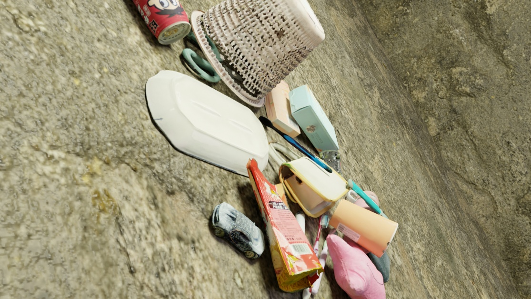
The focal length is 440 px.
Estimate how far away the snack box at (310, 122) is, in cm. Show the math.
Opposite edges: (295, 88), (333, 151)
Real span ≈ 17.4 cm
Span in the image = √((333 - 295)² + (151 - 88)²) = 74 px
Depth = focal length × real span / span in the image = 440 × 17.4 / 74 = 103.5 cm
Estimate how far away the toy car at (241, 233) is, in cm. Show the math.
Opposite edges: (212, 212), (264, 249)
Real span ≈ 9.3 cm
Span in the image = √((264 - 212)² + (249 - 212)²) = 64 px
Depth = focal length × real span / span in the image = 440 × 9.3 / 64 = 63.9 cm
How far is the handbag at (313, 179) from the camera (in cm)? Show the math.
Opposite edges: (269, 143), (335, 205)
Real span ≈ 18.3 cm
Span in the image = √((335 - 269)² + (205 - 143)²) = 91 px
Depth = focal length × real span / span in the image = 440 × 18.3 / 91 = 88.5 cm
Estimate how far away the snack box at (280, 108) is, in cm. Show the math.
Opposite edges: (281, 80), (296, 136)
Real span ≈ 13.3 cm
Span in the image = √((296 - 281)² + (136 - 80)²) = 58 px
Depth = focal length × real span / span in the image = 440 × 13.3 / 58 = 100.9 cm
